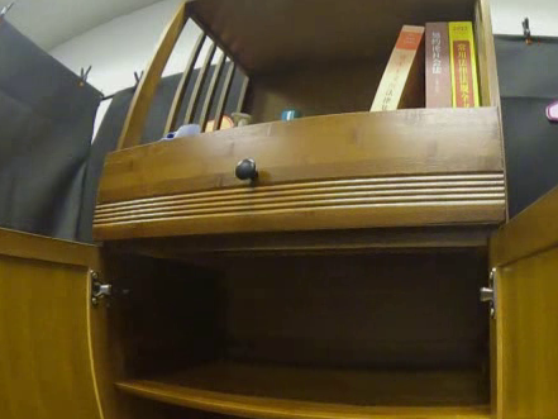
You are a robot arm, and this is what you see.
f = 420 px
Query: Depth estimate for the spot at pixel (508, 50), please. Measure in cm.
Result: The depth is 104.2 cm.
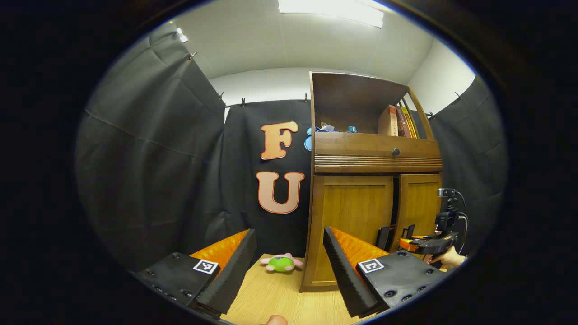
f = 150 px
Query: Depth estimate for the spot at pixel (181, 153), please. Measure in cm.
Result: The depth is 60.5 cm.
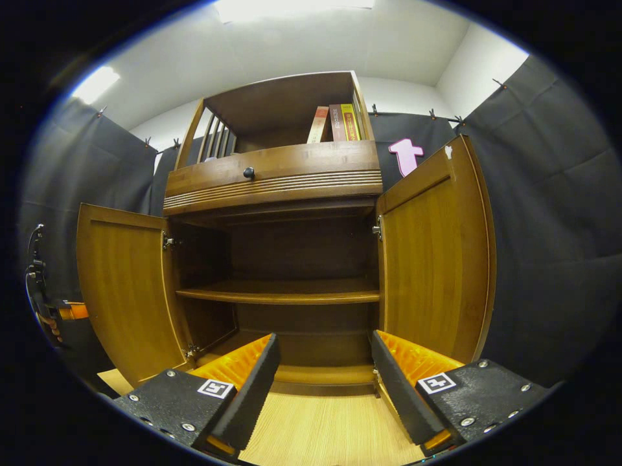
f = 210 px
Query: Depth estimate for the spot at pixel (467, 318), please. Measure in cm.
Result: The depth is 13.5 cm.
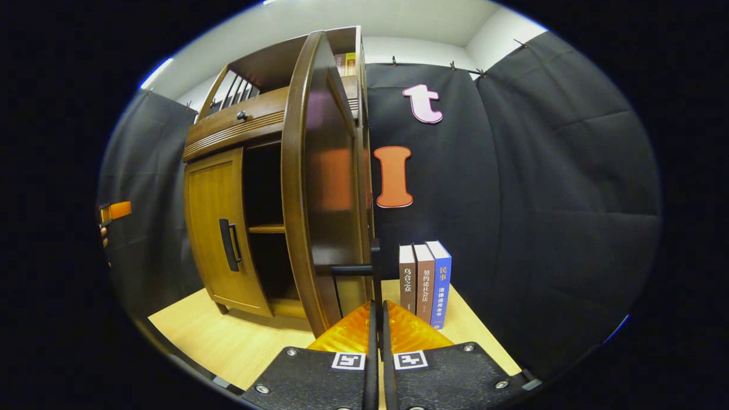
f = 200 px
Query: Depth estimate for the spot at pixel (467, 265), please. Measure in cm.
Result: The depth is 89.1 cm.
